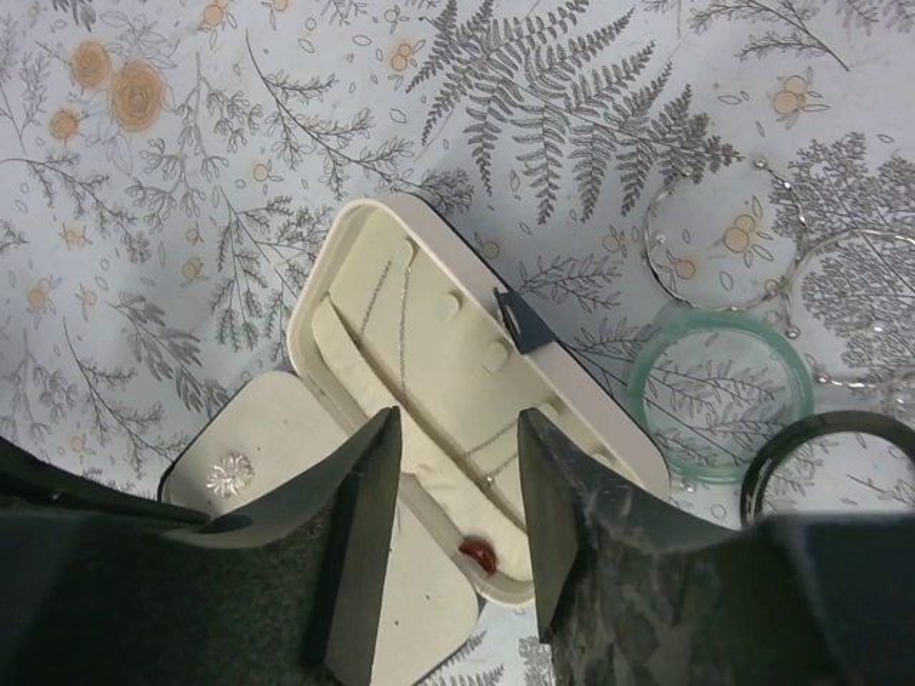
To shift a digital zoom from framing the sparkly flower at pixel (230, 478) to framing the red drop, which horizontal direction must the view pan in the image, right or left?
right

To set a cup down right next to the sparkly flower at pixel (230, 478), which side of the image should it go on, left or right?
left

